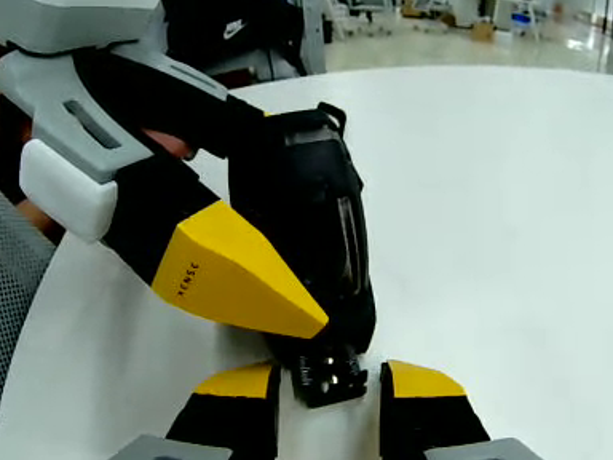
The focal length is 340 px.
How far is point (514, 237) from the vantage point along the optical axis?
0.186 metres

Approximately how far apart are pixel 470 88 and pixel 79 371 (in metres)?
0.483

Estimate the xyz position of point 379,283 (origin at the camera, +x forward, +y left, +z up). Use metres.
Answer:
(0.179, -0.039, -0.029)

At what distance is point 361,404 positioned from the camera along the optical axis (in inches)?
5.20

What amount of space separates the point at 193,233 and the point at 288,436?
0.331 ft

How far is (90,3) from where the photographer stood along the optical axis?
71mm

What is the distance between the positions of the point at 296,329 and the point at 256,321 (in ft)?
0.039

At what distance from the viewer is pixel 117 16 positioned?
92mm

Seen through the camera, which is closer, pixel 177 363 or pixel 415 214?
pixel 177 363

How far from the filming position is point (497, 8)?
3.186m

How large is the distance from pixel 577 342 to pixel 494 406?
0.193ft

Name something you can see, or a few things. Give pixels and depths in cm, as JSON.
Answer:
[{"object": "blade hook", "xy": [329, 376], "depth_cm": 12.4}]

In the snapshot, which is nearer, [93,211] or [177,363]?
[93,211]

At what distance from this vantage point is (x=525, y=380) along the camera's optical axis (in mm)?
121

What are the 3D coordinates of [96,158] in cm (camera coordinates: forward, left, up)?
(6.9, 5.1, 1.5)

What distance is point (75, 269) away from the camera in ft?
0.689

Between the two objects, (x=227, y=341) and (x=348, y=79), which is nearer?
(x=227, y=341)

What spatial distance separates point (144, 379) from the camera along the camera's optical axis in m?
0.148
